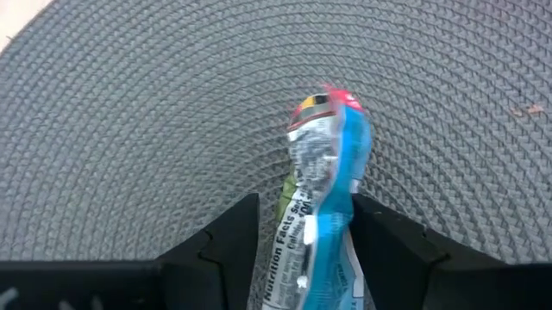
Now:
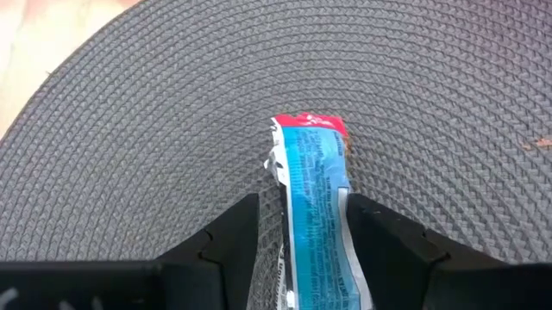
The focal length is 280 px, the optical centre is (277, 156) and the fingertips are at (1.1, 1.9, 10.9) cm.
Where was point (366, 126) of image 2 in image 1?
[354, 93]
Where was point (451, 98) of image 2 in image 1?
[442, 64]
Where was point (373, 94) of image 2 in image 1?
[361, 59]
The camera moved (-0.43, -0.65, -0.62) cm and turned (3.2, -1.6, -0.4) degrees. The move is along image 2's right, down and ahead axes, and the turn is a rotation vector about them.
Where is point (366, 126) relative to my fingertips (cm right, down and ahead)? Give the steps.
Same point in image 1: (354, 93)
Lens distortion: small
With the camera's turn undone = (354, 93) rotated by (-3.2, 1.6, 0.4) degrees = (362, 109)
Shift in y = 109 - 126 = -17 px
Pixels from centre = 109 - 156 = -47 px
Depth = (focal length * move down - pixels from centre * move ahead) / shift = (280 * (-0.65) - (-47) * (-0.62)) / (-17) = (-182 - 29.14) / (-17) = -211.14 / (-17) = 12.4 cm
Right of the camera = (x - centre x) * depth / focal length = (366 - 277) * 12.4 / 280 = 3.9 cm
Down from the camera = (y - centre y) * depth / focal length = (126 - 156) * 12.4 / 280 = -1.3 cm
From the fingertips = (right, down, depth) - fingertips = (3.9, -1.3, 12.4) - (1.1, 1.9, 10.9) = (2.8, -3.2, 1.5) cm
Is that point where the fingertips would close? no
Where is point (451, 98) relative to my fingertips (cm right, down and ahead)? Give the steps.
Same point in image 1: (442, 64)
Lens distortion: small
With the camera's turn undone = (442, 64) rotated by (-3.2, 1.6, 0.4) degrees = (450, 81)
Shift in y = 81 - 98 = -17 px
Pixels from centre = 81 - 156 = -75 px
Depth = (focal length * move down - pixels from centre * move ahead) / shift = (280 * (-0.65) - (-75) * (-0.62)) / (-17) = (-182 - 46.5) / (-17) = -228.5 / (-17) = 13.4 cm
Right of the camera = (x - centre x) * depth / focal length = (451 - 277) * 13.4 / 280 = 8.3 cm
Down from the camera = (y - centre y) * depth / focal length = (98 - 156) * 13.4 / 280 = -2.8 cm
From the fingertips = (right, down, depth) - fingertips = (8.3, -2.8, 13.4) - (1.1, 1.9, 10.9) = (7.2, -4.7, 2.5) cm
Is that point where the fingertips would close? no
